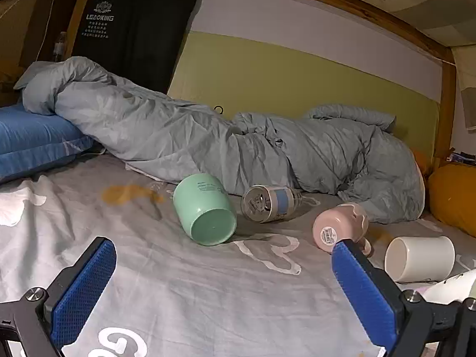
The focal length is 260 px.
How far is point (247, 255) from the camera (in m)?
0.35
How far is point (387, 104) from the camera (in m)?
1.07
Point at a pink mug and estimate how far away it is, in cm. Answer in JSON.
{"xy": [347, 220], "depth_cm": 38.9}
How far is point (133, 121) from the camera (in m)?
0.62
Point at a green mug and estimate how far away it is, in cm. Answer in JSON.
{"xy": [203, 205], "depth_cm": 35.7}
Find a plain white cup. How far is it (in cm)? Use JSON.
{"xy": [411, 258], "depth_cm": 28.4}
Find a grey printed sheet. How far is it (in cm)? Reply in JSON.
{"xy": [245, 331], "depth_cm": 19.5}
